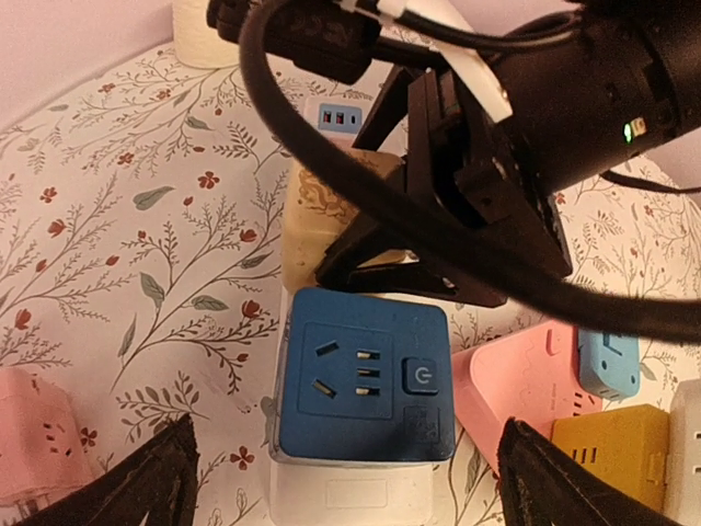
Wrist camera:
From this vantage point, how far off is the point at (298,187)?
Approximately 15.7 centimetres
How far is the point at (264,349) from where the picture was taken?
Approximately 20.9 centimetres
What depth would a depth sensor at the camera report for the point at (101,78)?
Approximately 31.6 centimetres
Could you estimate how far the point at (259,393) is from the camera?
Approximately 19.5 centimetres
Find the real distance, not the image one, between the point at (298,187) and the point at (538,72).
Approximately 10.4 centimetres
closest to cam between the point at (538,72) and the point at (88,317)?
The point at (538,72)
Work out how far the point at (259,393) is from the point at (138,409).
Approximately 7.2 centimetres
